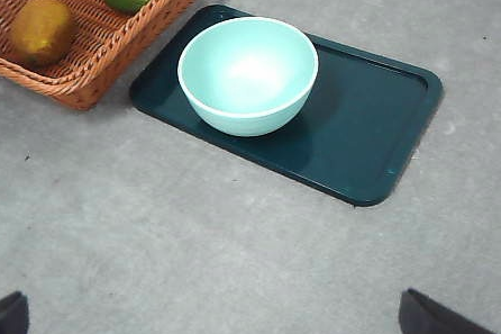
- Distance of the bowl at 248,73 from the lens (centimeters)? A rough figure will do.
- Around 48 cm.
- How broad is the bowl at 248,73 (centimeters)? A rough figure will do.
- I'd say 12 cm.
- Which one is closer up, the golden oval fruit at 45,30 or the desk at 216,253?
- Should be the desk.
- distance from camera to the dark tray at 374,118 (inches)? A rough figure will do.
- Depth: 18 in.
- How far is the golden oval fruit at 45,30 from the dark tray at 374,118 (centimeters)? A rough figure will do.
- I'd say 32 cm.
